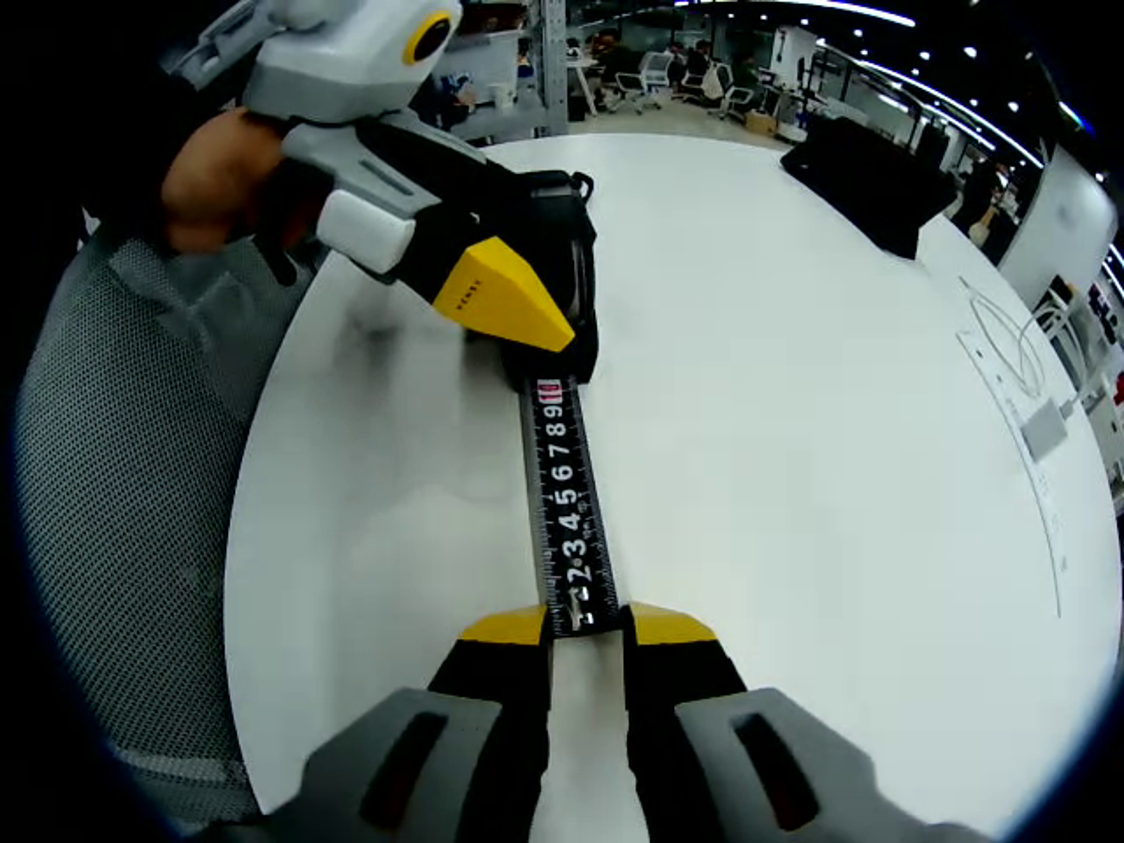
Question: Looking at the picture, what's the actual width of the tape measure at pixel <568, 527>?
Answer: About 2.4 cm across.

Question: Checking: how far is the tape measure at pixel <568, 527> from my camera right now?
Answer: The depth is 12.9 cm.

